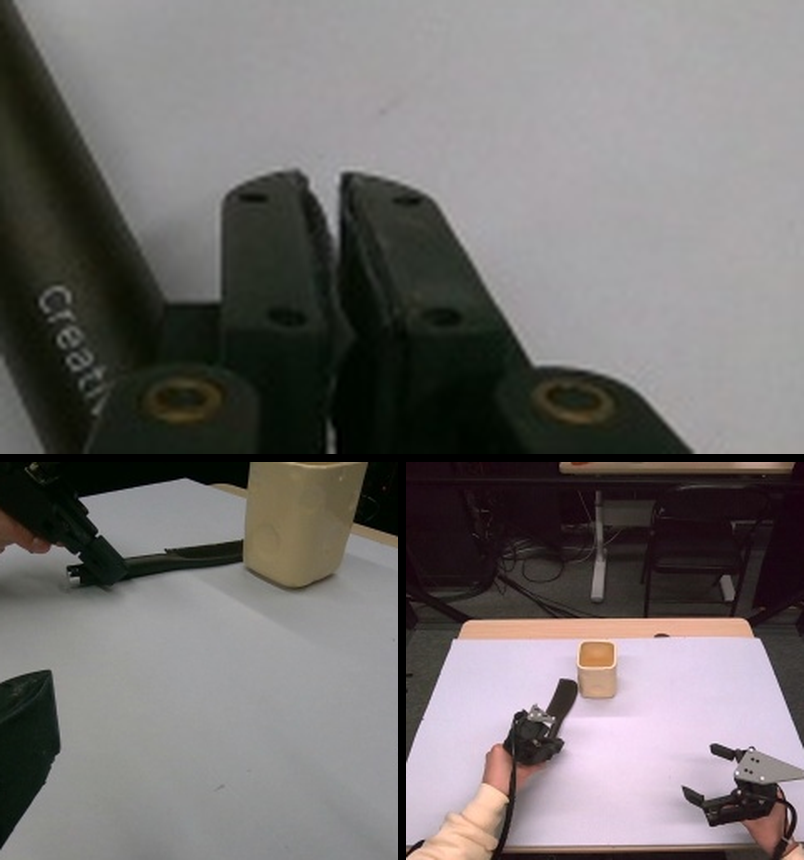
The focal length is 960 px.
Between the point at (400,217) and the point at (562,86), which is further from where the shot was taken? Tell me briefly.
The point at (562,86), I'd say.
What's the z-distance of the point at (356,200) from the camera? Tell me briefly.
Around 97 millimeters.
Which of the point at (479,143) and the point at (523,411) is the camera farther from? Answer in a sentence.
My answer is the point at (479,143).
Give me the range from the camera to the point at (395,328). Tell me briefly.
Depth: 78 millimeters.
